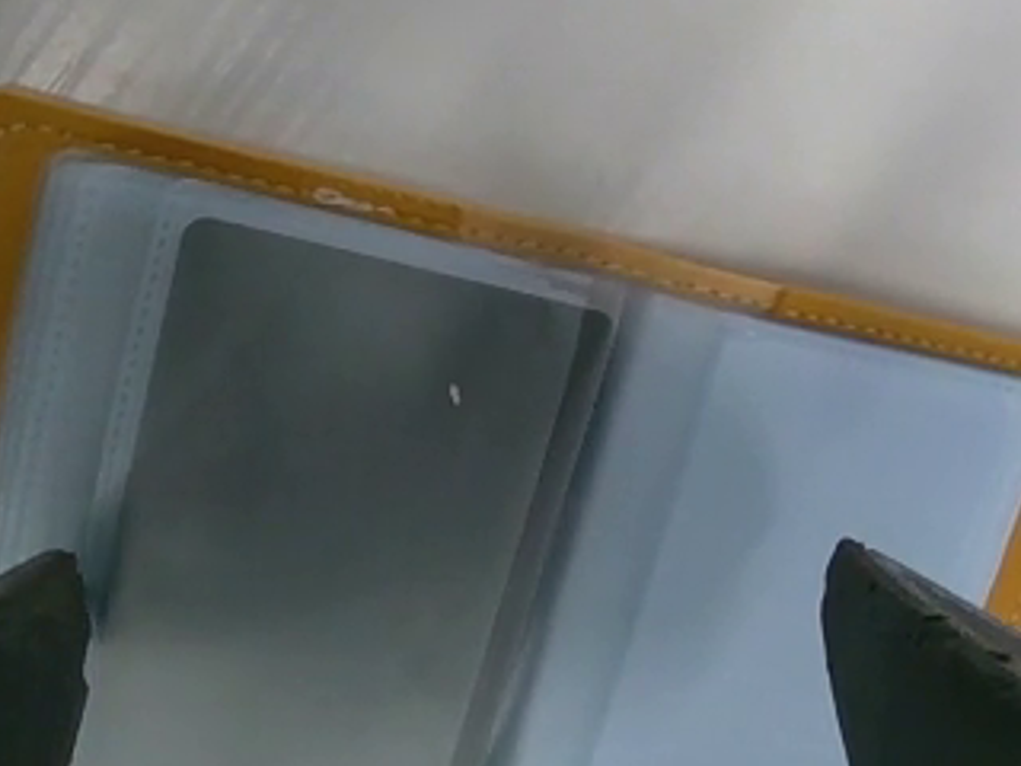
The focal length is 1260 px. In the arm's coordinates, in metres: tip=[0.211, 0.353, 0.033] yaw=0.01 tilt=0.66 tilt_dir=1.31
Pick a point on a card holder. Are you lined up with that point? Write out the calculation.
Card holder: pixel (416, 675)
Spot straight below the gripper: (443, 545)
Gap right in the image: about -0.003 m
Gap up in the image: about -0.018 m
Image right, in the arm's axes = (cos(yaw), sin(yaw)) = (cos(0.01), sin(0.01)) = (1.000, 0.010)
Image up, in the arm's axes = (-sin(yaw), cos(yaw)) = (-0.010, 1.000)
Move = gap right * image right + gap up * image up = -0.003 * (1.000, 0.010) + (-0.018) * (-0.010, 1.000) = (-0.003, -0.018) m
New position = tip + move = (0.211, 0.353) + (-0.003, -0.018) = (0.208, 0.335) m
Distance to move = sqrt((-0.003)^2 + (-0.018)^2) = 0.018 m
Lined up (within 0.02 m)? 0.018 < 0.02, so yes
